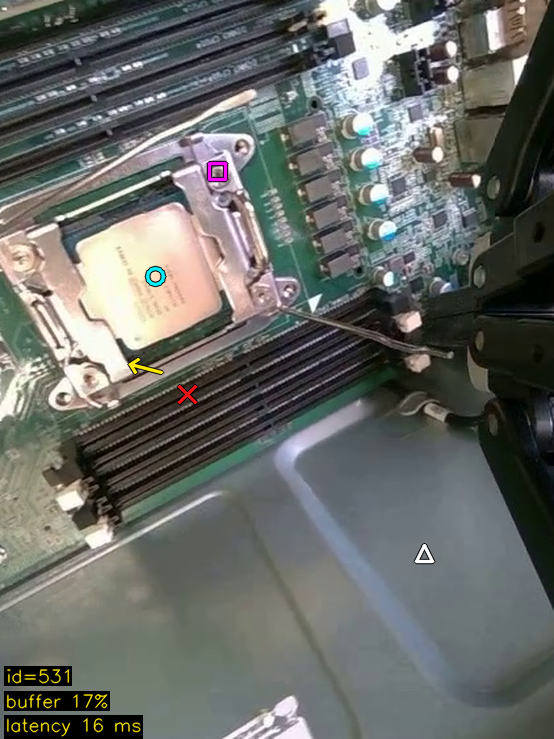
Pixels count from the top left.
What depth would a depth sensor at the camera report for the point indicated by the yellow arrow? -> 188 millimetres
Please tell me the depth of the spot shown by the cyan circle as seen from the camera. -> 178 millimetres
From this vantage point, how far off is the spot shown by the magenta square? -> 175 millimetres
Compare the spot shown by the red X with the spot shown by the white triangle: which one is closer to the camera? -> the spot shown by the white triangle
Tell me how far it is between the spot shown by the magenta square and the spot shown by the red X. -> 84 millimetres
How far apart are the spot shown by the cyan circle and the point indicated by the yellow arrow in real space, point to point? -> 34 millimetres
